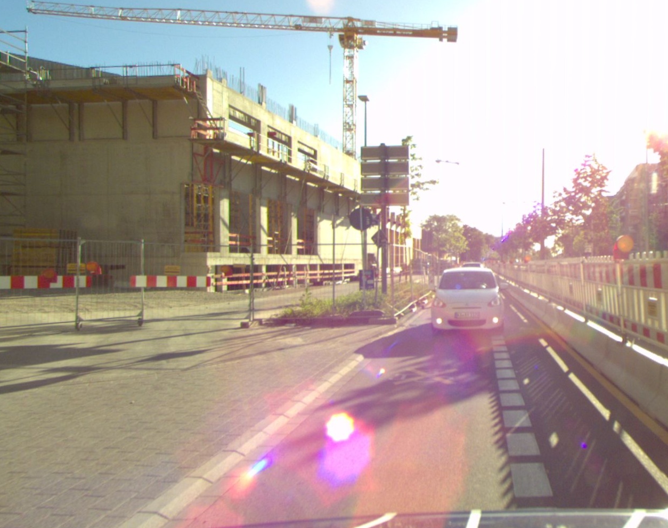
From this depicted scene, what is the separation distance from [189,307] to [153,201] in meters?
10.3

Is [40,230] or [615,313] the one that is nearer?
[615,313]

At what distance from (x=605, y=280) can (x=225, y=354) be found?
6.82 metres

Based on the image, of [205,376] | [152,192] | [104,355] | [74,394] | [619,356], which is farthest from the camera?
[152,192]

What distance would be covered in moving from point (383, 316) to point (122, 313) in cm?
915

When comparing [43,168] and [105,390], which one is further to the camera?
[43,168]

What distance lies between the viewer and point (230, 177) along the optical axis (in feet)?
96.3

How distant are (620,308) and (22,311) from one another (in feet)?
58.9

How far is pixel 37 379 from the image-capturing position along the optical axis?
8.42m

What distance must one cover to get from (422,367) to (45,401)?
4853 mm

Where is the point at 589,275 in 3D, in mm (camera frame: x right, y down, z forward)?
(3949, 175, 6772)

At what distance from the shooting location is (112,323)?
15110mm

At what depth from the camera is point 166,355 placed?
9991 millimetres

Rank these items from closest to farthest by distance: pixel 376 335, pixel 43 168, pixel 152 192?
pixel 376 335, pixel 152 192, pixel 43 168

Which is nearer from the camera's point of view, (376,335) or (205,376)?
(205,376)

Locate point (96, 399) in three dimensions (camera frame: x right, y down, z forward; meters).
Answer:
(-2.73, 1.67, 7.09)

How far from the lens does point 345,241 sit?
45.0m

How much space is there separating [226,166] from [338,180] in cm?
1582

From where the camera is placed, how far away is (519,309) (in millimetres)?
16464

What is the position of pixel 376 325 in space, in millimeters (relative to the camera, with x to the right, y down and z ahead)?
(1169, 1532, 12322)

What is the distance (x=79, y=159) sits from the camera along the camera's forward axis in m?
30.7

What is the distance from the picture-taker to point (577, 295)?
786 centimetres

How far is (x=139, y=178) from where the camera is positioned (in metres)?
29.4
